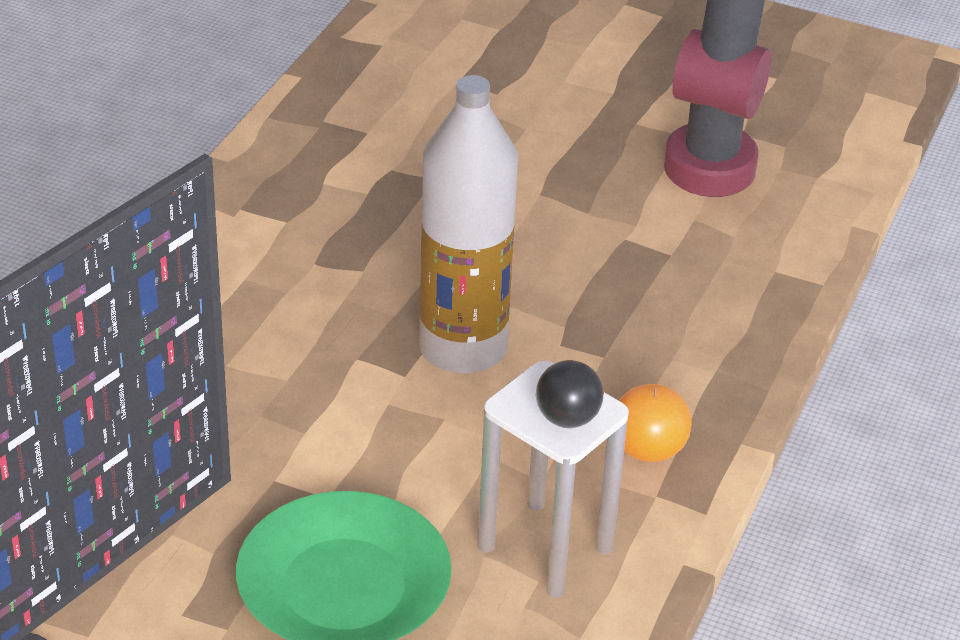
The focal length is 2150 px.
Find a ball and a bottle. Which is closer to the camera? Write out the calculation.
Ball: pixel (569, 394), depth ≈ 176.2 cm
Bottle: pixel (467, 235), depth ≈ 199.0 cm
Compare the depths: 176.2 < 199.0
Closer to the camera: ball
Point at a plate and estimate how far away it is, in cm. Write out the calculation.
Position in the image: (343, 568)
Endpoints: (236, 565), (450, 565)
Size in the image = 450 − 236 = 214 px
Real size ≈ 18.6 cm
Distance from the camera = focal length × real size ÷ size in the image = 2150 × 18.6 ÷ 214 = 186.9 cm
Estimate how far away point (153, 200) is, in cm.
156.5
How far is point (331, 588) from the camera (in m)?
1.879
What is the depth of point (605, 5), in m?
2.615
